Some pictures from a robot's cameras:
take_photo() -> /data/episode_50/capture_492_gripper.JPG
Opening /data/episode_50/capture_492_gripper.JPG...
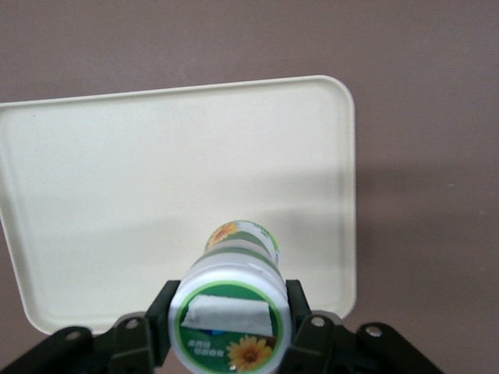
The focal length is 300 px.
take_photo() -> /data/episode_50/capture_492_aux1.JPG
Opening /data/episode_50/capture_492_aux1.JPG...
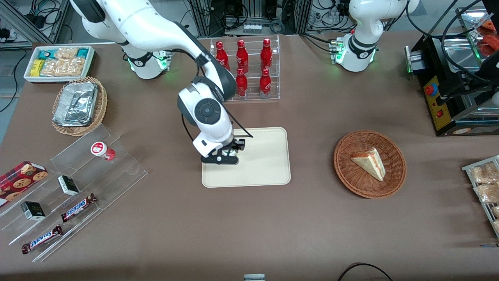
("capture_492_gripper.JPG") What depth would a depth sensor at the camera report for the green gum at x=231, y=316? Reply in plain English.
The green gum at x=231, y=316 appears at a camera distance of 0.123 m.
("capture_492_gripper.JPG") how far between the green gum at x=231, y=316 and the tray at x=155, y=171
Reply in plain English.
The straight-line distance between the green gum at x=231, y=316 and the tray at x=155, y=171 is 0.228 m.
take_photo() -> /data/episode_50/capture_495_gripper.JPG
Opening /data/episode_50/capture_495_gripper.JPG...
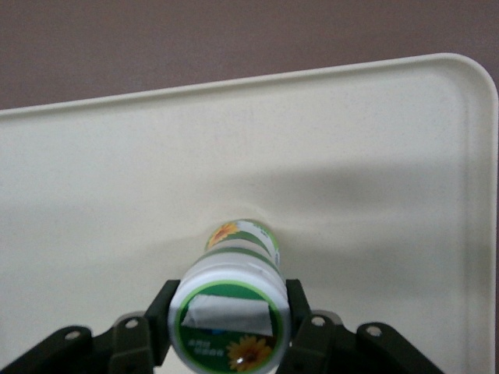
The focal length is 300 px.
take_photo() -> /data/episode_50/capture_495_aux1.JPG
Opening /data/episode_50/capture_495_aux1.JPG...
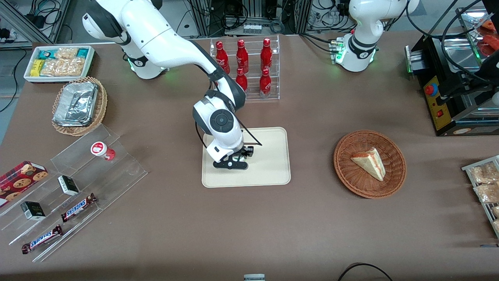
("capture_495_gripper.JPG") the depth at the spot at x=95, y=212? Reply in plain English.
In camera coordinates, the spot at x=95, y=212 has a depth of 0.212 m.
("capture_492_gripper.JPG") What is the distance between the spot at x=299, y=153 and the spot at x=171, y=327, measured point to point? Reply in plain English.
Taking depth into account, the spot at x=299, y=153 and the spot at x=171, y=327 are 0.223 m apart.
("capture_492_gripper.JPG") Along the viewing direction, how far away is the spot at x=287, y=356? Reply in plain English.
The distance between the lens and the spot at x=287, y=356 is 0.080 m.
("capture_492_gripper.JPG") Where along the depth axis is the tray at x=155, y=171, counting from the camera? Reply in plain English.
Looking through the camera, the tray at x=155, y=171 is about 0.318 m away.
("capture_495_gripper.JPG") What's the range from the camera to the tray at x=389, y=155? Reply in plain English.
The distance between the lens and the tray at x=389, y=155 is 0.195 m.
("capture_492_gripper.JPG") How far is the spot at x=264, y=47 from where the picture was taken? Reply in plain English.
Looking through the camera, the spot at x=264, y=47 is about 0.292 m away.
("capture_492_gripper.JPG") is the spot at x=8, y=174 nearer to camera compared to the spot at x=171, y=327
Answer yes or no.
no
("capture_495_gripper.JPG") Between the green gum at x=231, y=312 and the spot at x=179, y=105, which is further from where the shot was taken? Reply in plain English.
Of the spot at x=179, y=105 and the green gum at x=231, y=312, the camera is farther from the spot at x=179, y=105.
